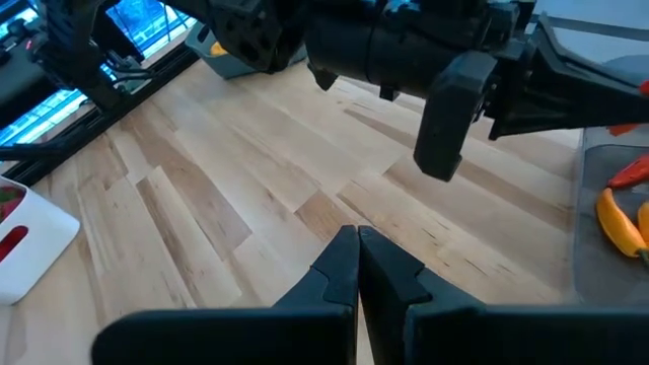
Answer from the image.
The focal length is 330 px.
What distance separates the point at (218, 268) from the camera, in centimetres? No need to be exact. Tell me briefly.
Somewhere near 34 cm.
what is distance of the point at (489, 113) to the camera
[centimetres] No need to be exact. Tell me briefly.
19 cm or so.
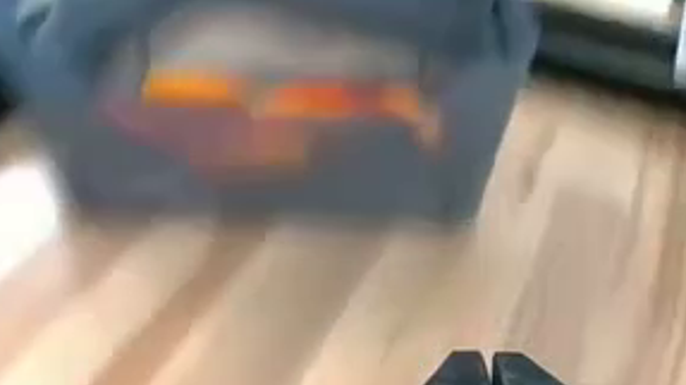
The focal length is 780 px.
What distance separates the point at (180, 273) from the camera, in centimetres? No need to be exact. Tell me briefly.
Somewhere near 30 cm.
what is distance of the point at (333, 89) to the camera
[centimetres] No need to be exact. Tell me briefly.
39 cm or so.
